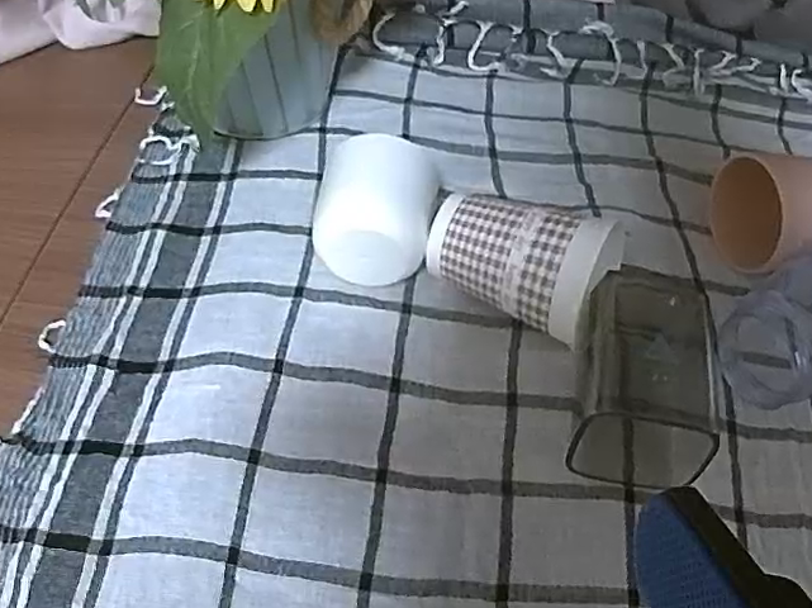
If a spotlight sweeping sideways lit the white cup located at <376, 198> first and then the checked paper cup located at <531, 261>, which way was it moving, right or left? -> Right
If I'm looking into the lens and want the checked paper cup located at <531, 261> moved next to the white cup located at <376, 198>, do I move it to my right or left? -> Right
